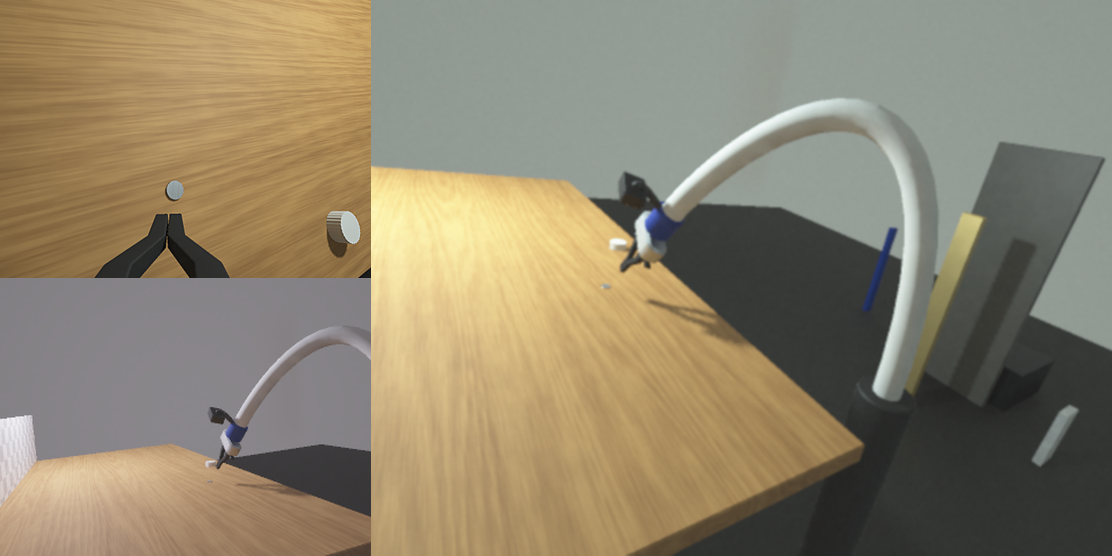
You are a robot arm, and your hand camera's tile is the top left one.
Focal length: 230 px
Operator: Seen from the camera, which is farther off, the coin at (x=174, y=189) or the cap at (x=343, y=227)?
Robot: The cap.
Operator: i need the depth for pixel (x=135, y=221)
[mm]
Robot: ~200 millimetres.
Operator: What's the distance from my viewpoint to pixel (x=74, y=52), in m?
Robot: ~0.215 metres.
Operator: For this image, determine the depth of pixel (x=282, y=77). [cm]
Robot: ~35.2 centimetres.
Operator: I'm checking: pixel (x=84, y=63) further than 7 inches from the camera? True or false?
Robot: True.
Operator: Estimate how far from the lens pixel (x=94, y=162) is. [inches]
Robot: ~7.8 inches.
